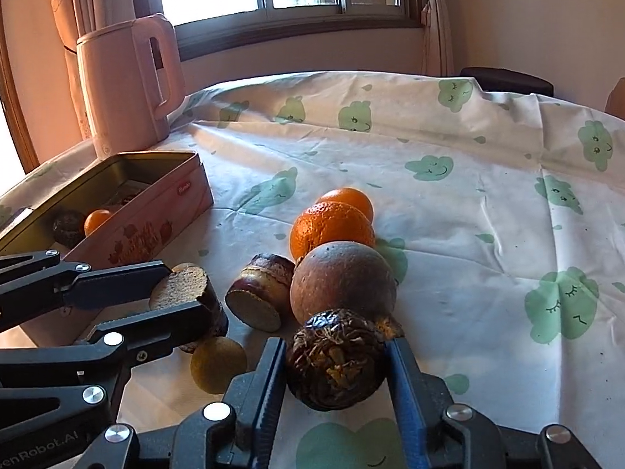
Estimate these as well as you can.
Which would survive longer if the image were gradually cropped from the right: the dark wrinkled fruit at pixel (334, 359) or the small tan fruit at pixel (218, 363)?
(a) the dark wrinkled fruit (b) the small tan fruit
b
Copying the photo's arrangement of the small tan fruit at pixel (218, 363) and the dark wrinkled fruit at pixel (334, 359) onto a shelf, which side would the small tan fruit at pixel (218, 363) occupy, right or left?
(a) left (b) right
a
